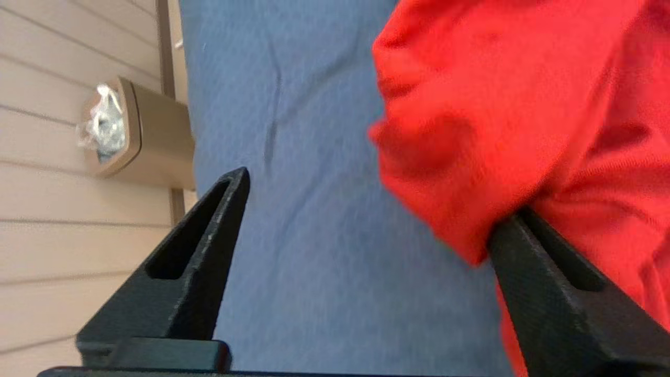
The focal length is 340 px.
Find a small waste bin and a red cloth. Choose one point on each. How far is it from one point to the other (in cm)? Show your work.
Small waste bin: pixel (152, 161), depth ≈ 89.7 cm
Red cloth: pixel (524, 81), depth ≈ 9.9 cm
Gap in the image plane ≈ 53.8 cm
Depth gap = 89.7 - 9.9 = 79.8 cm
Straight-line distance = √(gap in the image plane² + depth gap²) = √(53.8² + 79.8²) = 96.2 cm
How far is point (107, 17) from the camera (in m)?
1.052
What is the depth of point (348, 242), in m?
0.163
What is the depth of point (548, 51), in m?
0.101
